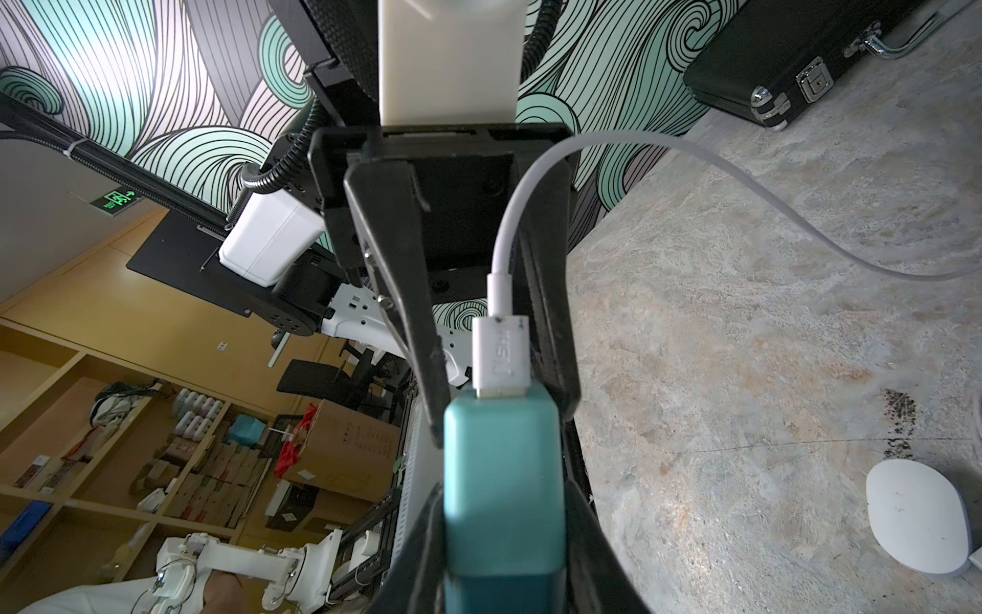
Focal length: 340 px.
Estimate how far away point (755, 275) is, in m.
0.385
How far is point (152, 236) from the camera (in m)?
0.706
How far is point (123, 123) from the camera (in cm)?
57.6
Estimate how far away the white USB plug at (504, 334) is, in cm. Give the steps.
True size ≈ 1.4 cm
Endpoints: (472, 335), (529, 334)
Size in the image = √((529 - 472)² + (335 - 334)²) = 57 px
Depth = focal length · true size / size in the image = 340 · 1.4 / 57 = 8.4 cm
